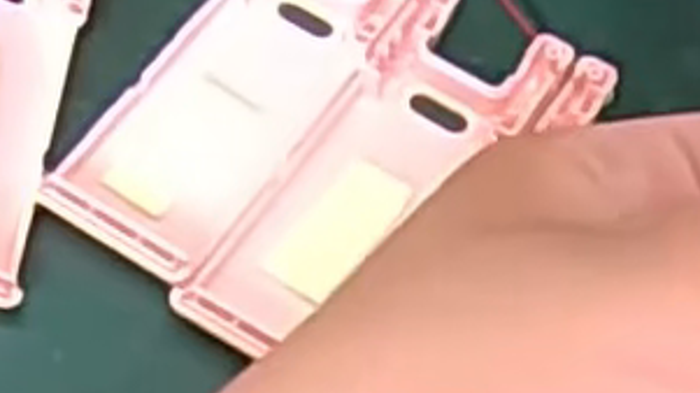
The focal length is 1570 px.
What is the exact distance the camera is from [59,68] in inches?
13.47

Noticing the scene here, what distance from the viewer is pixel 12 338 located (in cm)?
31.1

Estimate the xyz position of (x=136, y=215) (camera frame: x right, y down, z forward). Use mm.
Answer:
(-45, 4, 326)

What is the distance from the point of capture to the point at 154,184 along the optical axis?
33.4cm

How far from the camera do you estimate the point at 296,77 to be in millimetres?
354

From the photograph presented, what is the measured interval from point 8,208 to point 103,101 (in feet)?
0.113

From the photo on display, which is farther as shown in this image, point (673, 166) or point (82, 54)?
point (82, 54)

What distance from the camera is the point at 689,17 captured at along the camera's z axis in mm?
380

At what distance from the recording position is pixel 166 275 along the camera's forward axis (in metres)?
0.315

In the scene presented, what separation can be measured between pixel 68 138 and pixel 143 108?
18 mm

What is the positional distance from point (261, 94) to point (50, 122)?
4.8 cm

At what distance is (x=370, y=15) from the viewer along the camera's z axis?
0.355m

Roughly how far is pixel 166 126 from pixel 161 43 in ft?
0.071

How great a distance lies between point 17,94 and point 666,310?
0.198 meters

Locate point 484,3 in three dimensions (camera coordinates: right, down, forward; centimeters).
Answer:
(3.2, -4.6, 37.3)

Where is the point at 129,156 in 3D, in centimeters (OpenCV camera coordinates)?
(-4.7, -0.8, 33.6)

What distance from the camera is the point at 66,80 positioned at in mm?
342

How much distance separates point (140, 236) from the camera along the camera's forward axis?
31.9 cm

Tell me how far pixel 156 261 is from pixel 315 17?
3.09 inches

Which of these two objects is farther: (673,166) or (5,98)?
(5,98)
